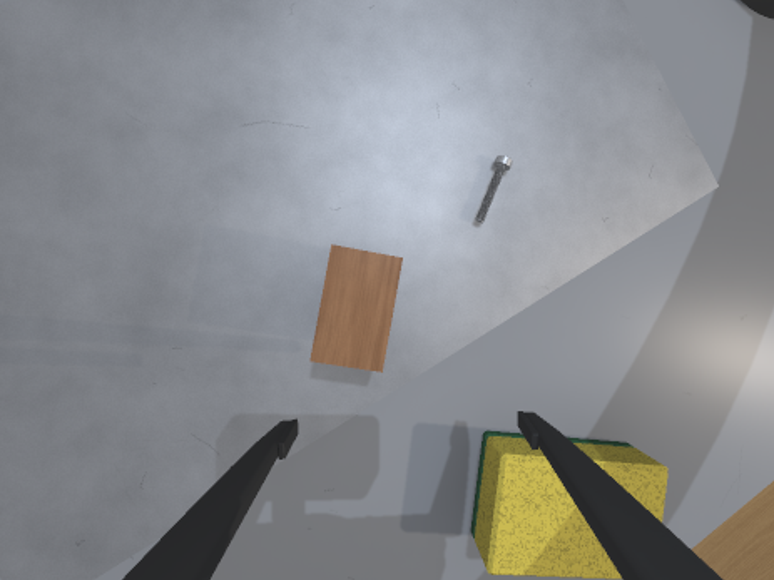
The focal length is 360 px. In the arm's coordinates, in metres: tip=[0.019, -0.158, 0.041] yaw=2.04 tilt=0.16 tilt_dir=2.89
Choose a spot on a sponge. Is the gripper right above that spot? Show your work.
Sponge: at (540, 510)
Going straight down, the gripper lands at: (394, 377)
Offset right in the picture ~ 0.067 m
Offset up in the picture ~ -0.062 m
Picture right, in the arm's axes = (cos(yaw), sin(yaw)) = (cos(2.04), sin(2.04)) = (-0.452, 0.892)
Picture up, in the arm's axes = (-sin(yaw), cos(yaw)) = (-0.892, -0.452)
Move = offset right * picture right + offset up * picture up = 0.067 * (-0.452, 0.892) + (-0.062) * (-0.892, -0.452) = (0.025, 0.088) m
Goal = tip + move = (0.019, -0.158) + (0.025, 0.088) = (0.044, -0.070) m
Distance to move = sqrt(0.025**2 + 0.088**2) = 0.091 m
Lined up (within 0.02 m)? 0.091 >= 0.02, so no
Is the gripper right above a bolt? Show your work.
Bolt: at (493, 184)
Going straight down, the gripper lands at: (394, 377)
Offset right in the picture ~ 0.057 m
Offset up in the picture ~ 0.102 m
Picture right, in the arm's axes = (cos(yaw), sin(yaw)) = (cos(2.04), sin(2.04)) = (-0.452, 0.892)
Picture up, in the arm's axes = (-sin(yaw), cos(yaw)) = (-0.892, -0.452)
Move = offset right * picture right + offset up * picture up = 0.057 * (-0.452, 0.892) + 0.102 * (-0.892, -0.452) = (-0.117, 0.005) m
Goal = tip + move = (0.019, -0.158) + (-0.117, 0.005) = (-0.098, -0.153) m
Distance to move = sqrt((-0.117)**2 + 0.005**2) = 0.117 m
Lined up (within 0.02 m)? 0.117 >= 0.02, so no
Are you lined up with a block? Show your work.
Block: at (356, 308)
Going straight down, the gripper lands at: (394, 377)
Offset right in the picture ~ -0.018 m
Offset up in the picture ~ 0.042 m
Picture right, in the arm's axes = (cos(yaw), sin(yaw)) = (cos(2.04), sin(2.04)) = (-0.452, 0.892)
Picture up, in the arm's axes = (-sin(yaw), cos(yaw)) = (-0.892, -0.452)
Move = offset right * picture right + offset up * picture up = -0.018 * (-0.452, 0.892) + 0.042 * (-0.892, -0.452) = (-0.029, -0.035) m
Goal = tip + move = (0.019, -0.158) + (-0.029, -0.035) = (-0.010, -0.193) m
Distance to move = sqrt((-0.029)**2 + (-0.035)**2) = 0.045 m
Lined up (within 0.02 m)? 0.045 >= 0.02, so no
